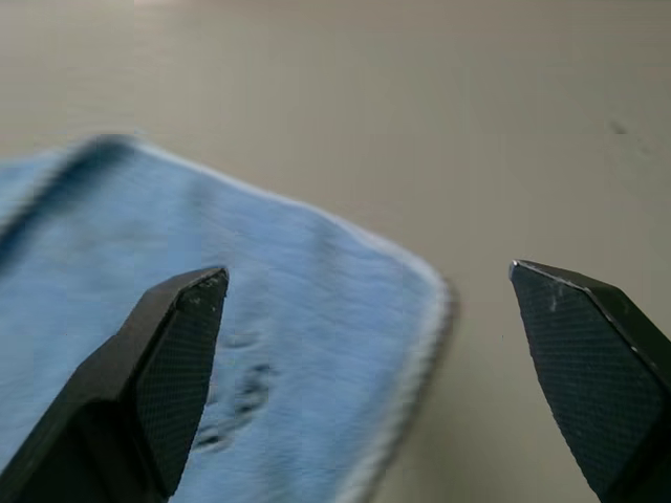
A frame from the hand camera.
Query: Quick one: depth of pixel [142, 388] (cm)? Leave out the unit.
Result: 6.0
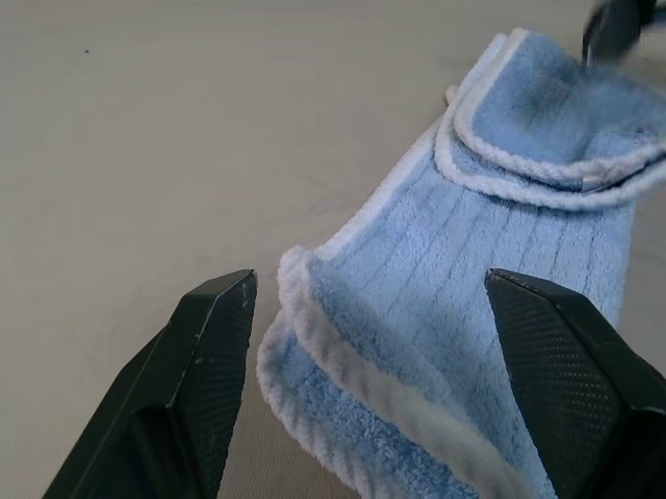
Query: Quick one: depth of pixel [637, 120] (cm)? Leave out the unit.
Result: 19.9
